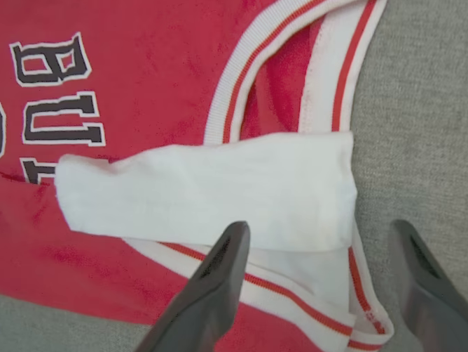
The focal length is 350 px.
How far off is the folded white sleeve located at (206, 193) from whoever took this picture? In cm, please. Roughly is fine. 15 cm.
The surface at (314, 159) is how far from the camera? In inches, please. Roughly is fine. 5 in.
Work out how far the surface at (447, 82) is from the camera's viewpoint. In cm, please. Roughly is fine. 13 cm.
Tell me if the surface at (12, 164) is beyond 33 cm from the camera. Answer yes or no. No.
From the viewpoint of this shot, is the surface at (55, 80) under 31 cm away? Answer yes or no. Yes.
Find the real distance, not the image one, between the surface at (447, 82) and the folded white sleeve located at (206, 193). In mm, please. 109 mm.
